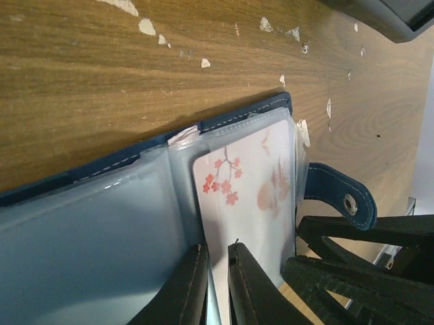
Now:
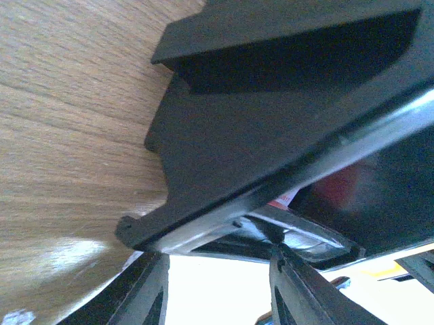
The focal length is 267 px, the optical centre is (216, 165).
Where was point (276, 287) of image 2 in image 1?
on the gripper
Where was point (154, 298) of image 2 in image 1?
on the gripper
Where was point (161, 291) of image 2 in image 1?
on the gripper
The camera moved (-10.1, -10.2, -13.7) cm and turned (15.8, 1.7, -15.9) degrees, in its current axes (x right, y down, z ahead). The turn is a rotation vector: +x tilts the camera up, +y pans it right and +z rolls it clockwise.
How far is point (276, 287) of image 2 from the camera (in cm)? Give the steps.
Match in image 1: it moves with the camera, so can't triangulate
Estimated depth ≈ 8.8 cm
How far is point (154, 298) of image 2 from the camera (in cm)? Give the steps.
Match in image 1: it moves with the camera, so can't triangulate
Estimated depth ≈ 8.1 cm
